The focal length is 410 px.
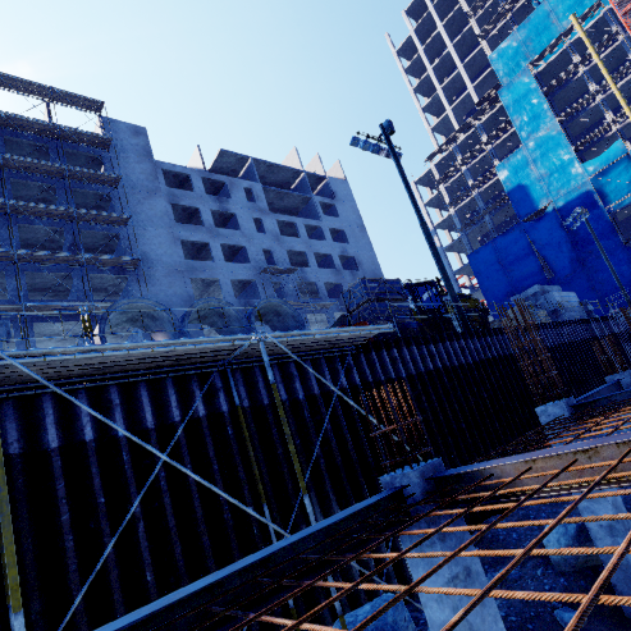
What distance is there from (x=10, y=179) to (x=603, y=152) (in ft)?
180

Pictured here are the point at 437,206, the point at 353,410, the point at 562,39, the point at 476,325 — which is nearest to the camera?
the point at 353,410

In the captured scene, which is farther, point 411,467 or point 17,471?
point 17,471

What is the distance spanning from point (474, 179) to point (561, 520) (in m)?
66.2

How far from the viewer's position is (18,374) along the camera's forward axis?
6.29m

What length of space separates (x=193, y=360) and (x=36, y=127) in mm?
36996

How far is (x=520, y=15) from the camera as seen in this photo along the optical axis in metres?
57.5

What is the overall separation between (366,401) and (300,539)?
25.0 feet

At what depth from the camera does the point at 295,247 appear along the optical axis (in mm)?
48124

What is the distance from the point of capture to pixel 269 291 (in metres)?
42.9

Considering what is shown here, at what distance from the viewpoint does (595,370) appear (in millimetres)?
22262

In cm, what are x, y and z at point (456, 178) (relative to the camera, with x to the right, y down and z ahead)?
(2022, -1932, 5926)

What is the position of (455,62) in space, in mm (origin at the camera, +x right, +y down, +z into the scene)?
(22099, -39498, 66771)

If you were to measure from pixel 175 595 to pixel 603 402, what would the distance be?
8.17 m

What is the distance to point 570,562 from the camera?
27.1 ft

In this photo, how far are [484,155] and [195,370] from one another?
2300 inches

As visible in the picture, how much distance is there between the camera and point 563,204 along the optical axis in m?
46.3

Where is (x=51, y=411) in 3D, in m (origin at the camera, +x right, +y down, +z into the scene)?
(-4.31, 1.60, 6.84)

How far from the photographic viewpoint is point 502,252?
51.8m

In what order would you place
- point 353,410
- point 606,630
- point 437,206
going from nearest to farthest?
point 606,630, point 353,410, point 437,206

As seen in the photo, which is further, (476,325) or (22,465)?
(476,325)

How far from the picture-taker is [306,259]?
170ft

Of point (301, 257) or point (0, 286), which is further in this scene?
point (301, 257)
